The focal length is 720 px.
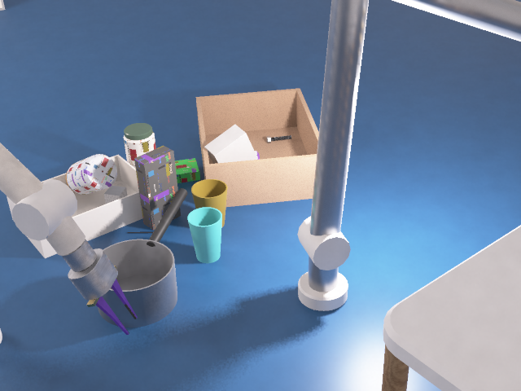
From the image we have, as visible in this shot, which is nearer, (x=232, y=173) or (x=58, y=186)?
(x=58, y=186)

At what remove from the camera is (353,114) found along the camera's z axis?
4.149ft

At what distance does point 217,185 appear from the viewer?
1710 mm

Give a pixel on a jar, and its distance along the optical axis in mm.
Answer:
(91,174), 1684 mm

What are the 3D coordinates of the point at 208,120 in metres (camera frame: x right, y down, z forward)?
(-0.149, -0.217, 2.087)

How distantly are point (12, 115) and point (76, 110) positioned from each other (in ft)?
0.647

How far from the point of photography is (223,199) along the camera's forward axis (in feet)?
5.466

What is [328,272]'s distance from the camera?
4.678 feet

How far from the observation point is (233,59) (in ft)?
8.530

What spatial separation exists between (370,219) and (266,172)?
274mm

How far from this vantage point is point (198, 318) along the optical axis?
144.8 centimetres

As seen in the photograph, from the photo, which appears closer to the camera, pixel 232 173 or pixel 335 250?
pixel 335 250

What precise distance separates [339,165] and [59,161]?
99.9 centimetres

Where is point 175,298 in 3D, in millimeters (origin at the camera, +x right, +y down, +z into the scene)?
(-174, 211, 1479)

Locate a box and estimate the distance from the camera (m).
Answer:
(156, 184), 1.666 m

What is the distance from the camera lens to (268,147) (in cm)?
203.2

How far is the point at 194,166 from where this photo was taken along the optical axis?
1.908 meters

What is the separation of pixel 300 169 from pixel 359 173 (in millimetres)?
217

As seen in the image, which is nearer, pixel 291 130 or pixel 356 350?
pixel 356 350
